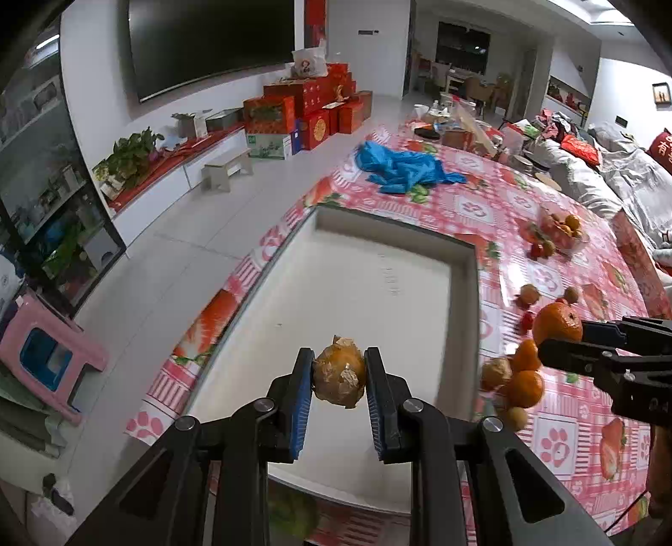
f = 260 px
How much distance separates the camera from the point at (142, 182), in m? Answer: About 1.072 meters.
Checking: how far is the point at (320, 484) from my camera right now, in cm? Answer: Maybe 15.1 centimeters.
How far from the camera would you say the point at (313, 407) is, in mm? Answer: I'd say 194 millimeters.
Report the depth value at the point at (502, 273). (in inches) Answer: About 12.1 inches from the camera.
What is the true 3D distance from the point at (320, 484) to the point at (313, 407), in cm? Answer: Close to 6.6 centimeters.
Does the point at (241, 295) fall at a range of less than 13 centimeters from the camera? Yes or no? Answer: No.
